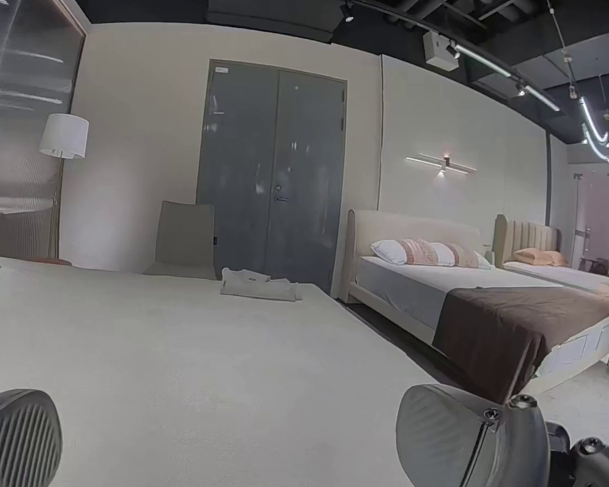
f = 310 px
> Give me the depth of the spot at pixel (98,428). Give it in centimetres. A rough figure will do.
Around 31 cm.
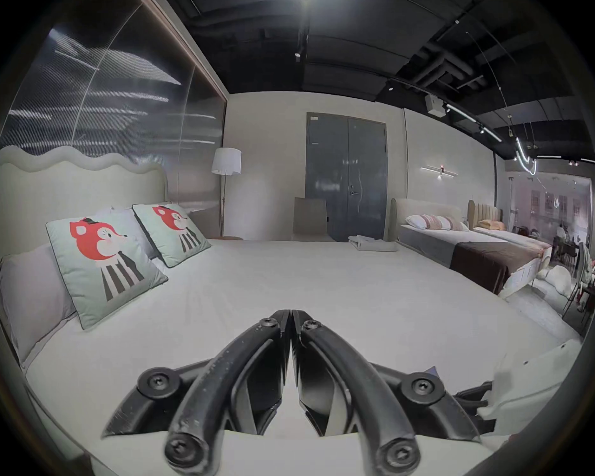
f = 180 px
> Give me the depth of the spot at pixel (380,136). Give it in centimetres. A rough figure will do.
Around 266 cm.
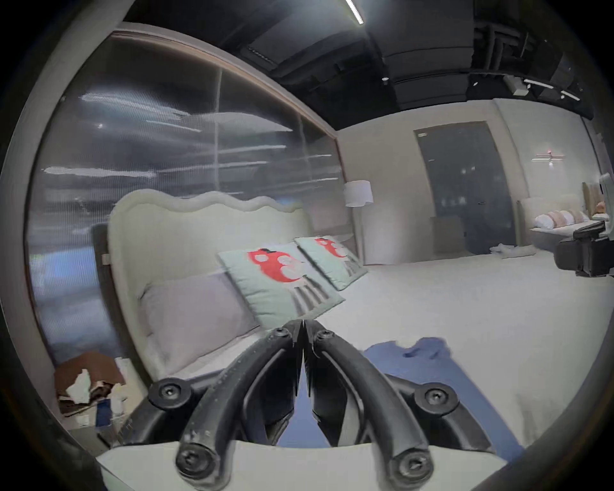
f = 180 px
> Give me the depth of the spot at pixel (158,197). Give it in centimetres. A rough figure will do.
Around 66 cm.
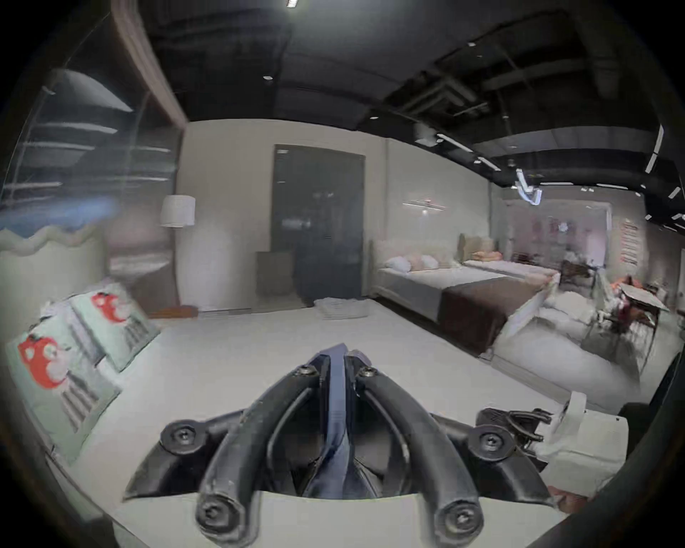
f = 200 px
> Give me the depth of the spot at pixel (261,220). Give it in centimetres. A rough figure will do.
Around 253 cm.
